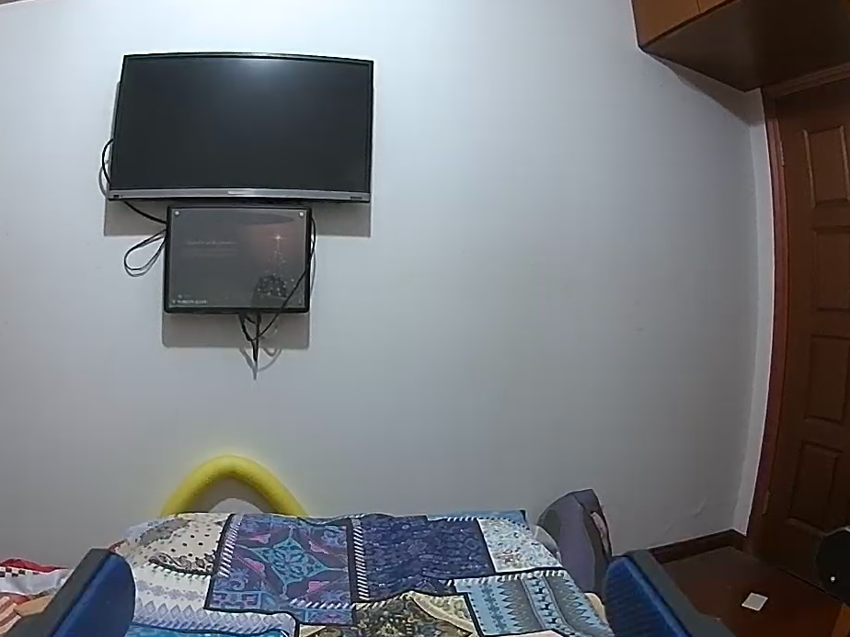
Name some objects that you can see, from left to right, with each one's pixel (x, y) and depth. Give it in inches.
1. black flat-screen television: [193, 125], 53.3 in
2. small black monitor: [232, 259], 56.1 in

